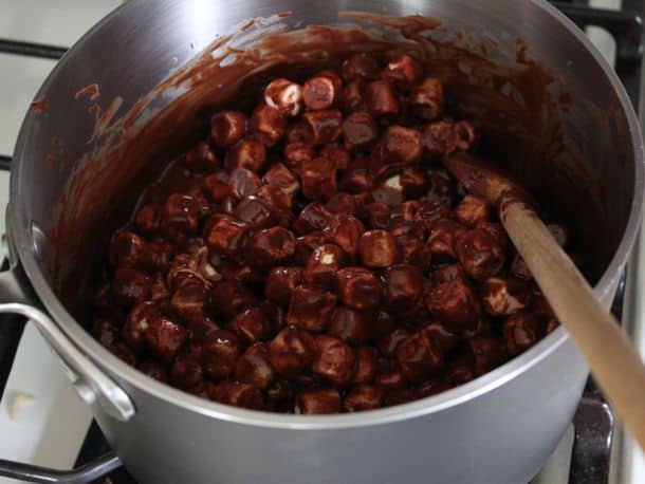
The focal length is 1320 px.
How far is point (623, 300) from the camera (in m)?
0.553
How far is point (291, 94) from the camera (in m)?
0.611
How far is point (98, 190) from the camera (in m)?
0.586
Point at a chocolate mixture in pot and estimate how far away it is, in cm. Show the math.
Pixel: (321, 254)
Opposite edges: (96, 295), (559, 225)
Span in the image = √((559 - 96)² + (295 - 225)²) = 468 px
Physical span ≈ 20.0 cm
Depth = focal length × physical span / span in the image = 1320 × 20.0 / 468 = 56.4 cm
